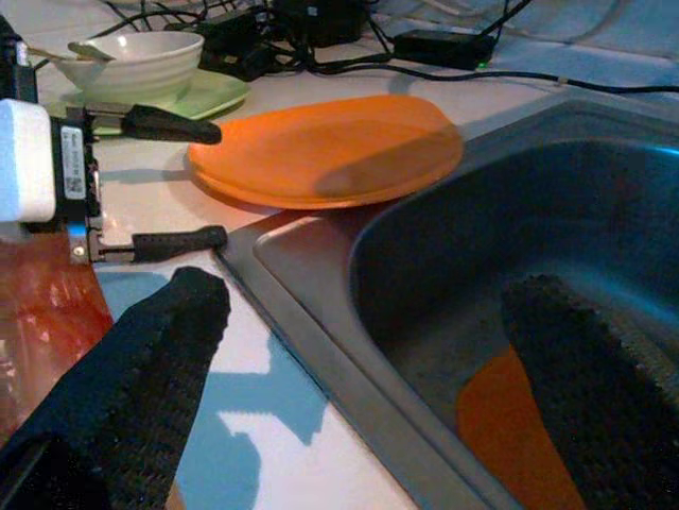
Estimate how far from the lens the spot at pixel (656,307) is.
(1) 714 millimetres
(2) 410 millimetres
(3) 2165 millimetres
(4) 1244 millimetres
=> (2)
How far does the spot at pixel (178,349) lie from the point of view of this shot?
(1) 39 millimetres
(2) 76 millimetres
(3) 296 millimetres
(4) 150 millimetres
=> (2)
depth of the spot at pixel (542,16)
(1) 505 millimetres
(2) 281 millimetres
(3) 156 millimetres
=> (1)
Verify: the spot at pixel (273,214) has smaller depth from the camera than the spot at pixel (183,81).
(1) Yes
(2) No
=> (1)
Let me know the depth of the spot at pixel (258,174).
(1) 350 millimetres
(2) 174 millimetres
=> (1)
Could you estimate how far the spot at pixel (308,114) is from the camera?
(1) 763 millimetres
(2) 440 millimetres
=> (2)
